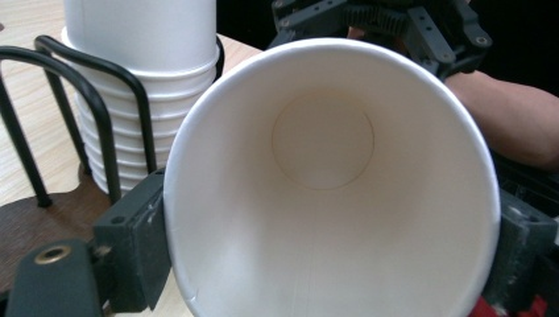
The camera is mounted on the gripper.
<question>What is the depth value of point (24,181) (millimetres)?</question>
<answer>224 millimetres.</answer>
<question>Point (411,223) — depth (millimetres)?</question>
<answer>87 millimetres.</answer>
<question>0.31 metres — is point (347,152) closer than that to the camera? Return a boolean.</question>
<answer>True</answer>
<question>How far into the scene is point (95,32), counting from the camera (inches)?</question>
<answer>5.6 inches.</answer>
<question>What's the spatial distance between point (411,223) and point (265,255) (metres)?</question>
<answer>0.048 metres.</answer>
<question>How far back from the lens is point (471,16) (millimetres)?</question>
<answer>161 millimetres.</answer>
